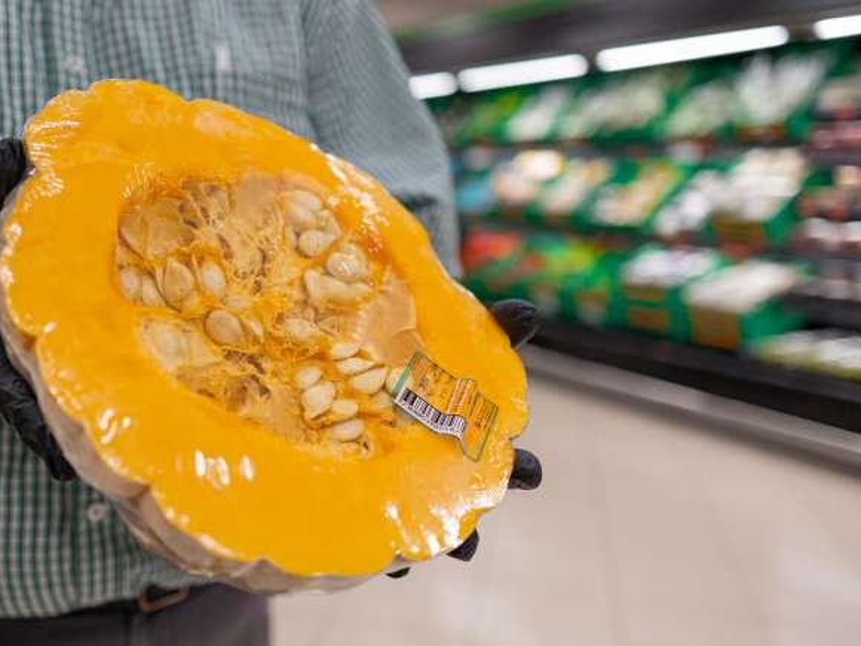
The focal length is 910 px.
The range from the camera to the halved pumpkin is 51 cm.
In real life, the halved pumpkin is about 33 cm long.
